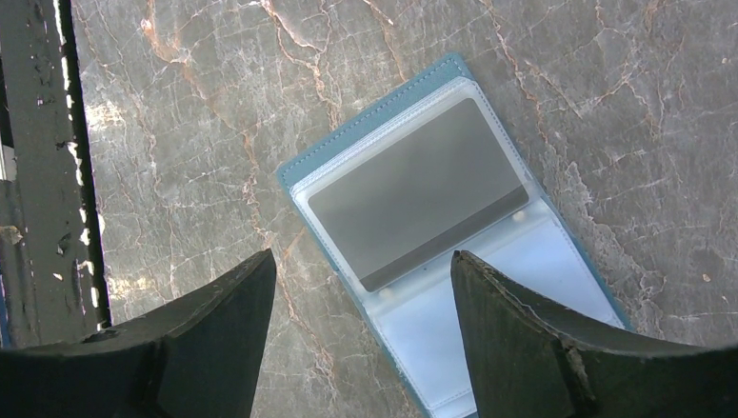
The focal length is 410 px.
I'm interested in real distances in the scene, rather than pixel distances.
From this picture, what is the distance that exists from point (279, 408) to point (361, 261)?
0.095 metres

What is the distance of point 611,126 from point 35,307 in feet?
1.043

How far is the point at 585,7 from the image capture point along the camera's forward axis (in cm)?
18.4

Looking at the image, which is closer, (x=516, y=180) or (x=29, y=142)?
(x=516, y=180)

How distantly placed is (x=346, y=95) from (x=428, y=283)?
9.8 centimetres

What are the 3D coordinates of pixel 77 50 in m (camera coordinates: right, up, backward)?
(-0.158, 0.086, -0.221)

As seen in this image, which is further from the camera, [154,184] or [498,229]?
[154,184]

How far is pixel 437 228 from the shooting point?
0.185 meters

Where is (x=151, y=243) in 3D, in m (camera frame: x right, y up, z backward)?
(-0.117, -0.018, -0.220)

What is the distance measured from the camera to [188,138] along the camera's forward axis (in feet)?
0.702

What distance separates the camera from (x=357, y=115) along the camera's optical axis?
199 mm

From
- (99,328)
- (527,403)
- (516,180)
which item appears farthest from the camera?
(99,328)

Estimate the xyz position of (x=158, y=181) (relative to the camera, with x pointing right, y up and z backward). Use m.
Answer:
(-0.112, 0.015, -0.218)

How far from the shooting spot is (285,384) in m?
0.214

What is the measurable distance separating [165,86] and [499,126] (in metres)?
0.169

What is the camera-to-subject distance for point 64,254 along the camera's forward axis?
22.8 cm

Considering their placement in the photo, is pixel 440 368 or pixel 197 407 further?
pixel 440 368

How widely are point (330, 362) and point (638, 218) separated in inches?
6.35

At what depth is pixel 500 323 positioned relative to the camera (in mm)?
95

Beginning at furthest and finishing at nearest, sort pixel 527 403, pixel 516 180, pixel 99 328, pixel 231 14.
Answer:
pixel 99 328 → pixel 231 14 → pixel 516 180 → pixel 527 403

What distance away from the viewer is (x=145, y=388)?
6.2 centimetres

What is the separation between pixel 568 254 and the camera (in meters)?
0.180

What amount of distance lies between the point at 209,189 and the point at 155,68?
7.0cm
